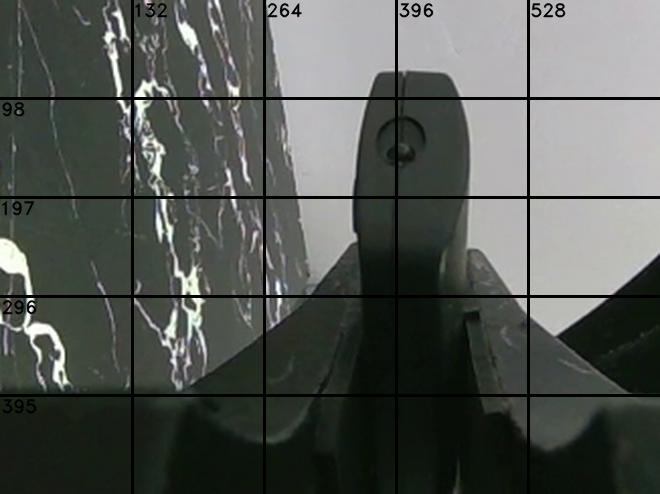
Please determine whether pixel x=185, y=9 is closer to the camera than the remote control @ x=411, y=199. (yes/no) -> no
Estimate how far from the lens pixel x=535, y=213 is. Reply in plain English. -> From the lens, pixel x=535, y=213 is about 73.4 centimetres away.
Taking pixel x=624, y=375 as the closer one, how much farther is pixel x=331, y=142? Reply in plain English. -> Depth-wise, pixel x=331, y=142 exceeds pixel x=624, y=375 by 57.1 centimetres.
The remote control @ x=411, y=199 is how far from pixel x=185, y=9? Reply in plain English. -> The segment joining pixel x=185, y=9 and the remote control @ x=411, y=199 has a length of 42.3 centimetres.
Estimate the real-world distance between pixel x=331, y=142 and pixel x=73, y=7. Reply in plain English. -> The Euclidean distance from pixel x=331, y=142 to pixel x=73, y=7 measures 40.1 centimetres.
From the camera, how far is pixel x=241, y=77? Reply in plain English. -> The photo places pixel x=241, y=77 at a depth of 57.2 centimetres.
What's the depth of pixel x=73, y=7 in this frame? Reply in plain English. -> From the viewpoint of this photo, pixel x=73, y=7 is 35.7 centimetres away.
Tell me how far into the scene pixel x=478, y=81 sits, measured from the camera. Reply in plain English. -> The z-distance from the camera to pixel x=478, y=81 is 69.8 centimetres.
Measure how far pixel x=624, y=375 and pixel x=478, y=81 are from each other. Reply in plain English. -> The distance from pixel x=624, y=375 to pixel x=478, y=81 is 56.1 centimetres.
